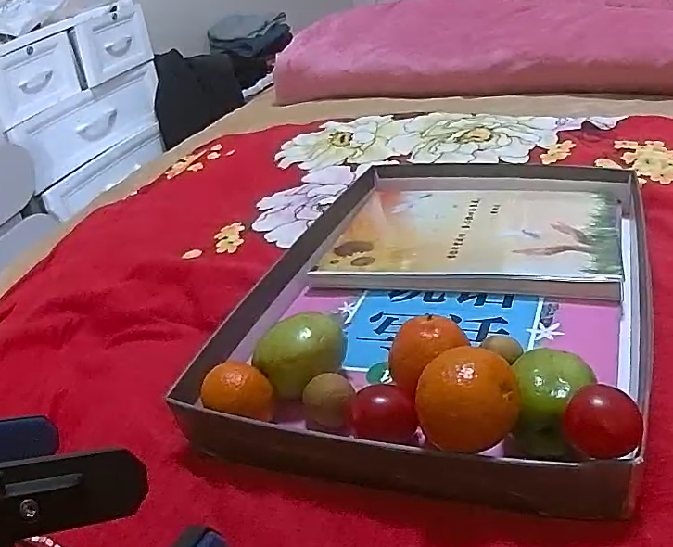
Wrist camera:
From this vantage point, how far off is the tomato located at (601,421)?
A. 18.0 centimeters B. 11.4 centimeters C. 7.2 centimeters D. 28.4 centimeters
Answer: A.
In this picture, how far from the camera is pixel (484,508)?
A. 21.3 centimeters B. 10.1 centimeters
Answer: A.
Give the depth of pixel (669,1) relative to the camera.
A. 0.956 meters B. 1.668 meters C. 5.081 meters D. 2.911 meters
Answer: A.
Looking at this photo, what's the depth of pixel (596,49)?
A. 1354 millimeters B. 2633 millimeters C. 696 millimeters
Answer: C.
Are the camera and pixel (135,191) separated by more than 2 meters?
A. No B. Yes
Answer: A.
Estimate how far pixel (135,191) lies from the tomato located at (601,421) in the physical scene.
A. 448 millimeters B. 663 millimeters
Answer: B.
